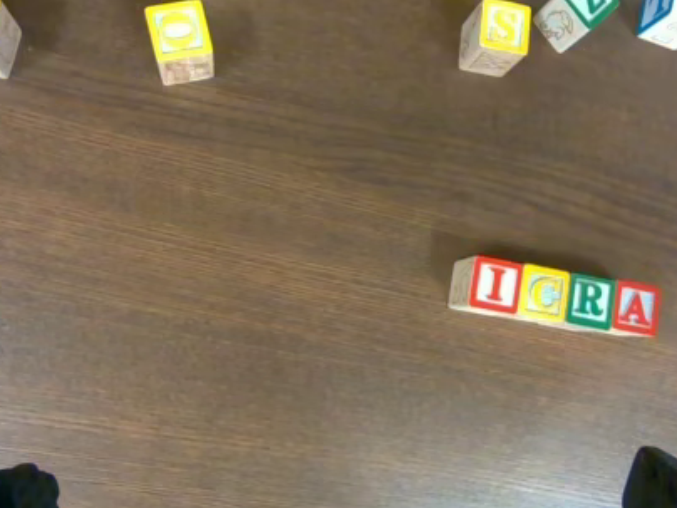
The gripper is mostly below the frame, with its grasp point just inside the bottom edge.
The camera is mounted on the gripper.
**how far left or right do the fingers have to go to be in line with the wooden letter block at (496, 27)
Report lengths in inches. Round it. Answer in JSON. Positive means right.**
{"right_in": 4}

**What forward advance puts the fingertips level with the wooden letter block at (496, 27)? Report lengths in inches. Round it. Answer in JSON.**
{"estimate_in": 11}

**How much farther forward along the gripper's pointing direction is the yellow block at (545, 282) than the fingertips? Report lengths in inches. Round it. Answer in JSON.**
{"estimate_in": 9}

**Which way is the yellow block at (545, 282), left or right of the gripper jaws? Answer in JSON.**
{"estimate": "right"}

